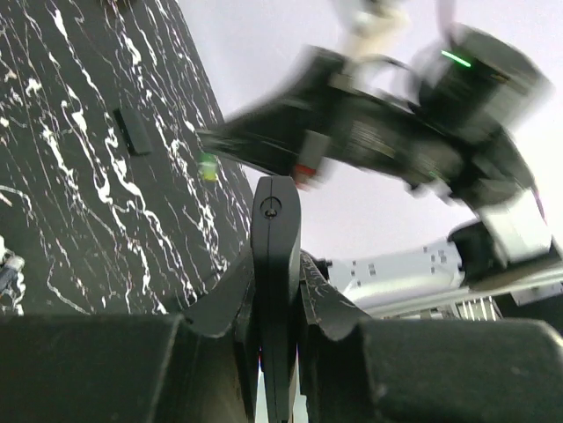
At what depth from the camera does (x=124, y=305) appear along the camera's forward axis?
0.328m

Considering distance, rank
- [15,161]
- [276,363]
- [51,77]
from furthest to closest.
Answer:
1. [51,77]
2. [15,161]
3. [276,363]

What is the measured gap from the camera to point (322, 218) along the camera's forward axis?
0.860 meters

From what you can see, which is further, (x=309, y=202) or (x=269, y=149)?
(x=309, y=202)

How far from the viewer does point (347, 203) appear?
834mm

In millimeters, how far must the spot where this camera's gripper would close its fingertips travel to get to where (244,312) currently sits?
65

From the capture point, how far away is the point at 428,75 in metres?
0.245

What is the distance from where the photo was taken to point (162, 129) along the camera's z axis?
48.7 cm

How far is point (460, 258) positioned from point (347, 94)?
1.165 ft

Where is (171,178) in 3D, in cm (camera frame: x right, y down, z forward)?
(-15.4, -5.0, 47.3)

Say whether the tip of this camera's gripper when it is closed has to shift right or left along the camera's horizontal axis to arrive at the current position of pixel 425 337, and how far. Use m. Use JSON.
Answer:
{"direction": "right", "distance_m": 0.016}

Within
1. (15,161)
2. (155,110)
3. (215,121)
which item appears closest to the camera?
(15,161)

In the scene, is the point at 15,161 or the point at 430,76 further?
the point at 15,161

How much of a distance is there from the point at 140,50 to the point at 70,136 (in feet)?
0.769

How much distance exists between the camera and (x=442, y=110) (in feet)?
0.806

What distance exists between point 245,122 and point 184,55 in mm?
457

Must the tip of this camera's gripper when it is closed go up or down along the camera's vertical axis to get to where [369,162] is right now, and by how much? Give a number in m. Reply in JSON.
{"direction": "up", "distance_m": 0.062}

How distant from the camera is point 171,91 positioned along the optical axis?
54.9 centimetres

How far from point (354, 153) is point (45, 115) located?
0.900 ft

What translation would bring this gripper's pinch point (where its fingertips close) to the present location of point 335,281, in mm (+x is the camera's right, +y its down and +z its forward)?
(84, 84, 381)

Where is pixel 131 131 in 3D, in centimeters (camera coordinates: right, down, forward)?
(-18.3, -10.0, 41.2)

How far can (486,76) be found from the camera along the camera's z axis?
0.724 ft

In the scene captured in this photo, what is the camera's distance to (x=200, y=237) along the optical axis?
0.504 meters

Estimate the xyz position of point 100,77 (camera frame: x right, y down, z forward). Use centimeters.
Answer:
(-20.9, -15.8, 39.1)

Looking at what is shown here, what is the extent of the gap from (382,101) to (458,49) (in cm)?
6.3

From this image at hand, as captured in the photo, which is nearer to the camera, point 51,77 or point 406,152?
point 406,152

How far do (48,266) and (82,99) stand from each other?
184 millimetres
